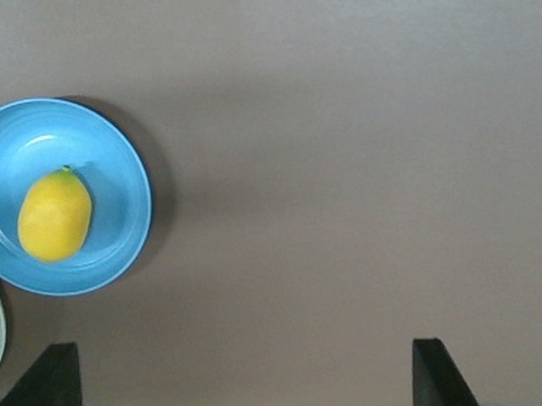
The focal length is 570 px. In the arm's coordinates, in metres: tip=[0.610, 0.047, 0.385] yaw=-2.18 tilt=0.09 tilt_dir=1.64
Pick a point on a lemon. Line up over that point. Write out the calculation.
Lemon: at (53, 227)
Where the gripper would land: (298, 135)
Gap right in the image ≈ -0.218 m
Gap up in the image ≈ -0.072 m
Image right, in the arm's axes = (cos(yaw), sin(yaw)) = (cos(-2.18), sin(-2.18)) = (-0.572, -0.820)
Image up, in the arm's axes = (-sin(yaw), cos(yaw)) = (0.820, -0.572)
Move = gap right · image right + gap up · image up = -0.218 · (-0.572, -0.820) + (-0.072) · (0.820, -0.572) = (0.066, 0.220) m
Target = tip + move = (0.610, 0.047) + (0.066, 0.220) = (0.676, 0.267) m
Distance to move = √(0.066² + 0.220²) = 0.230 m
Lined up already (within 0.02 m)? 0.230 ≥ 0.02, so no
